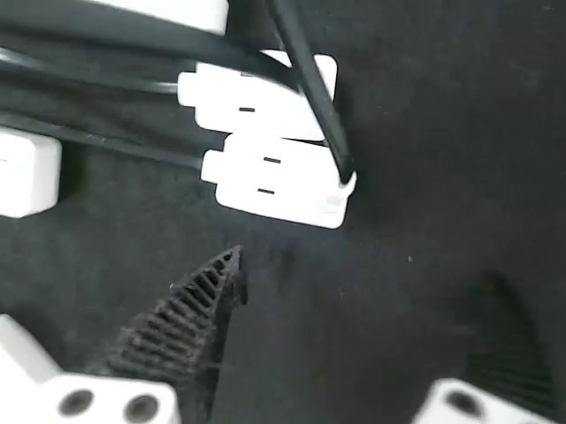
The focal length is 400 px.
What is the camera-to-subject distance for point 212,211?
17.2 centimetres

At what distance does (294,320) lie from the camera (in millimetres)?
186

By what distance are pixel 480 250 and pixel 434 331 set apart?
44 mm

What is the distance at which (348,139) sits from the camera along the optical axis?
0.166m

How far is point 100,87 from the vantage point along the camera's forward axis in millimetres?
159

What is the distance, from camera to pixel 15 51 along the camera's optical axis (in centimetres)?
15.5

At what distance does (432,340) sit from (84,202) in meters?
0.169

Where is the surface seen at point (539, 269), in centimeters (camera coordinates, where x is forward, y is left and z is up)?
(18.3, -11.9, -2.9)

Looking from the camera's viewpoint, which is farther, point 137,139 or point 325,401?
point 325,401

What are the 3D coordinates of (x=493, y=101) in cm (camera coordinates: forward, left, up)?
(16.4, -8.8, 4.3)

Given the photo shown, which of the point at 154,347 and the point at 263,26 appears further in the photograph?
the point at 263,26

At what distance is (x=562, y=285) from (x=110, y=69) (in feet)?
0.715

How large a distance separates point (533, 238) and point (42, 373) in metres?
0.226

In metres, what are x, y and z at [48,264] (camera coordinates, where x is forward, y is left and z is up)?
(0.176, 0.100, -0.026)

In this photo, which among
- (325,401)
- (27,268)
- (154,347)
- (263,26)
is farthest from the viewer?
(325,401)

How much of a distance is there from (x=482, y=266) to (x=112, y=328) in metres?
0.170

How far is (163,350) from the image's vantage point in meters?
0.087

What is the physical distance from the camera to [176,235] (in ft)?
0.572

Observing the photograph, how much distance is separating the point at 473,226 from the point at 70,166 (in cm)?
17.3

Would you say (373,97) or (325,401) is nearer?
(373,97)

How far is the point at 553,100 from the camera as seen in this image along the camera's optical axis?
164mm

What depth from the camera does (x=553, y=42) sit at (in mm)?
159

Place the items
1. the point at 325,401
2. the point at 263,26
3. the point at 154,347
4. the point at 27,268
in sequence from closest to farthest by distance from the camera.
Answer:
the point at 154,347
the point at 263,26
the point at 27,268
the point at 325,401
